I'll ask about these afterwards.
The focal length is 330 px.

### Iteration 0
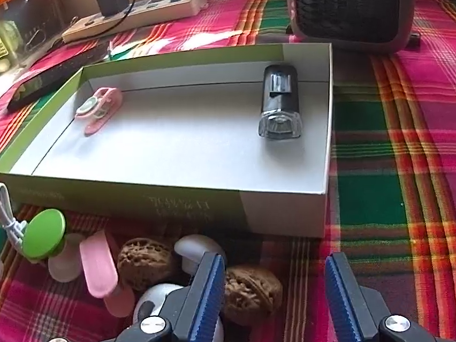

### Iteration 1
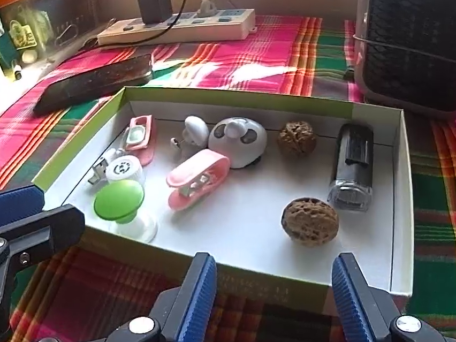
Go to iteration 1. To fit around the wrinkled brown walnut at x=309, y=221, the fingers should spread 31 mm.
